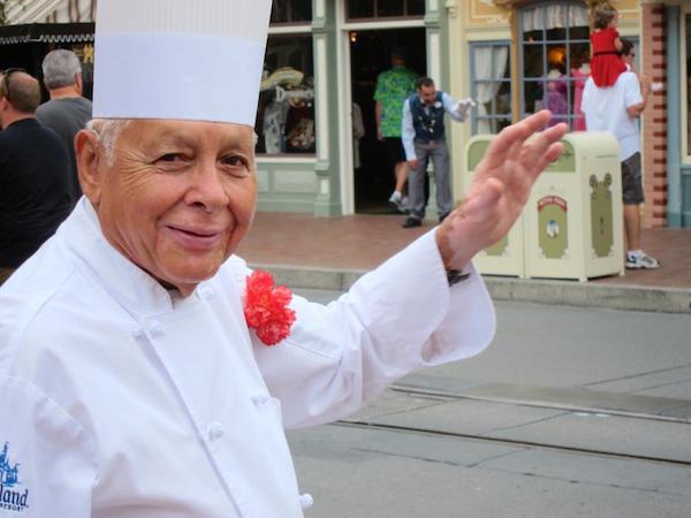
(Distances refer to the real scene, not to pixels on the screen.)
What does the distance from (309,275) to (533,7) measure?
5.19 m

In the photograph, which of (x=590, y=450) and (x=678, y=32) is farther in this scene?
(x=678, y=32)

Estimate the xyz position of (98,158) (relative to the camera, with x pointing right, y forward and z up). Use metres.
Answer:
(-0.44, 2.77, 0.18)

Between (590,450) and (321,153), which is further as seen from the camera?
(321,153)

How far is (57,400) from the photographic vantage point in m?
2.52

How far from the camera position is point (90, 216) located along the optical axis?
2.78 meters

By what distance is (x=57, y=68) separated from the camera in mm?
9000

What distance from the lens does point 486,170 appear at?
2.85 metres

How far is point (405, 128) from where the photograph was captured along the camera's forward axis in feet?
57.9

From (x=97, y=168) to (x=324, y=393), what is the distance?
2.22 feet

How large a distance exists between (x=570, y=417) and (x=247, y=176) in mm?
5933

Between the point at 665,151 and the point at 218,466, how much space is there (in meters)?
14.8

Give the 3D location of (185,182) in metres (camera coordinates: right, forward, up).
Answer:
(-0.28, 2.68, 0.13)

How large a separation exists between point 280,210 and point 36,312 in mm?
17870

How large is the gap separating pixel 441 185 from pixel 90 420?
15530 millimetres

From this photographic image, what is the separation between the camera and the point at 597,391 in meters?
9.12

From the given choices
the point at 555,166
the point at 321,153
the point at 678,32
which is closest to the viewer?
the point at 555,166

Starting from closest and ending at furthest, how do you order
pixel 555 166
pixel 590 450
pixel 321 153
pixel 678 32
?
pixel 590 450 < pixel 555 166 < pixel 678 32 < pixel 321 153

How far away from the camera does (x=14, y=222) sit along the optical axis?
7.71 meters

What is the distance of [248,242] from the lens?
1731cm

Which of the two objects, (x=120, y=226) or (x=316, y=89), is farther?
(x=316, y=89)

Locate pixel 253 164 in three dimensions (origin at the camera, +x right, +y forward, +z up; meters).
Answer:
(-0.17, 2.82, 0.17)

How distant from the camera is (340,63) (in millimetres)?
19734
